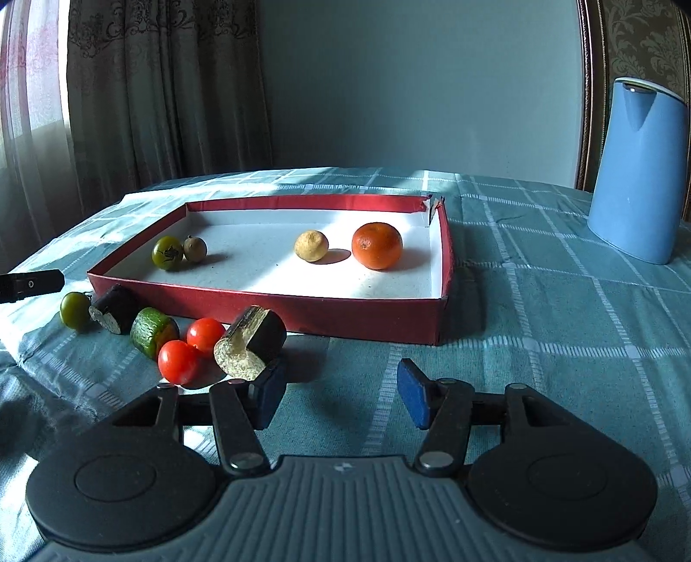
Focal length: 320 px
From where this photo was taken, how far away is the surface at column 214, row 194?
51.9 cm
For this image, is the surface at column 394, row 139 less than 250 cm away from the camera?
Yes
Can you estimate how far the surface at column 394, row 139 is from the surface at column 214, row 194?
76.1 cm
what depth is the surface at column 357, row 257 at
27.0 cm
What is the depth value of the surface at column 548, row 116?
72.9 cm
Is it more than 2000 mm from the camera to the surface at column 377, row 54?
No
